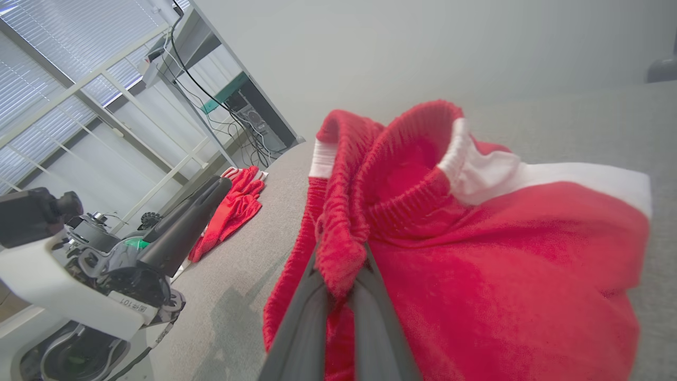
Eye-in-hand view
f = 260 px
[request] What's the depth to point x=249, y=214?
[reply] Approx. 0.433 m.
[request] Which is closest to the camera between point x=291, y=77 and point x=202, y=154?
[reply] Point x=291, y=77.
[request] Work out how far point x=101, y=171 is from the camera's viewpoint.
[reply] Approx. 2.230 m.
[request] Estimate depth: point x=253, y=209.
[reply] Approx. 0.433 m.
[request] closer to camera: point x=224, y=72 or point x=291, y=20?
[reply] Point x=291, y=20.
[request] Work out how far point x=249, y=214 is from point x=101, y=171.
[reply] Approx. 2.654 m.
